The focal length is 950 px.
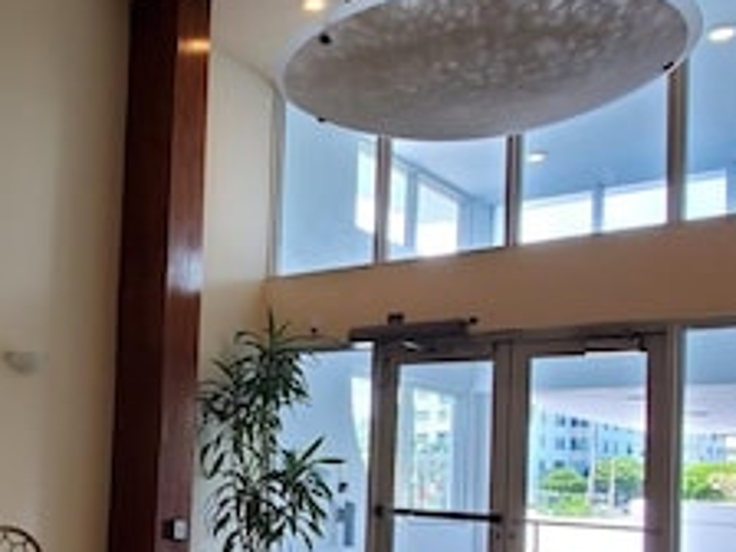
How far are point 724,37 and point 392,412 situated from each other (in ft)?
9.45

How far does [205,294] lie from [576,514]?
2773 mm

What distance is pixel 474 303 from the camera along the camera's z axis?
599cm

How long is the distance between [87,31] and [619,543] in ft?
14.4

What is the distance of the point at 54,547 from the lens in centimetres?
532

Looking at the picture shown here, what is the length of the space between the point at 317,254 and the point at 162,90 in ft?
5.49

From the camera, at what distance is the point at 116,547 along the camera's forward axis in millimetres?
5584

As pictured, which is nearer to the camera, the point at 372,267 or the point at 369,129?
the point at 369,129

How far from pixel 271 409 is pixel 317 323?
74cm

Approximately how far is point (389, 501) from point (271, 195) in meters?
2.43

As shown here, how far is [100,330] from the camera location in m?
5.78

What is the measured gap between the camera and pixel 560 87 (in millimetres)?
3592

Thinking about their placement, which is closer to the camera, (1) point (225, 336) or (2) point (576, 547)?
(2) point (576, 547)

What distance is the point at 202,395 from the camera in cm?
611

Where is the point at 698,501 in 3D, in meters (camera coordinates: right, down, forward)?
(1.73, 1.22, 5.24)

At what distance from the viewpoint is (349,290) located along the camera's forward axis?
654 centimetres

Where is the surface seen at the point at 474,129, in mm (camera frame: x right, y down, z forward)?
(399, -566, 3984)

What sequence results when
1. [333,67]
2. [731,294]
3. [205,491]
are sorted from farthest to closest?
1. [205,491]
2. [731,294]
3. [333,67]

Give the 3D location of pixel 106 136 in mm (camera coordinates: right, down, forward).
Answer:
(-1679, -878, 5982)

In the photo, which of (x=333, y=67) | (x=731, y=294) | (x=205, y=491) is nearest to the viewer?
(x=333, y=67)

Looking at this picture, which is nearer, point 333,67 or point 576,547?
point 333,67

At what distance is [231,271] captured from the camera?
6686 millimetres

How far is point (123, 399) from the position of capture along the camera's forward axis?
577 cm
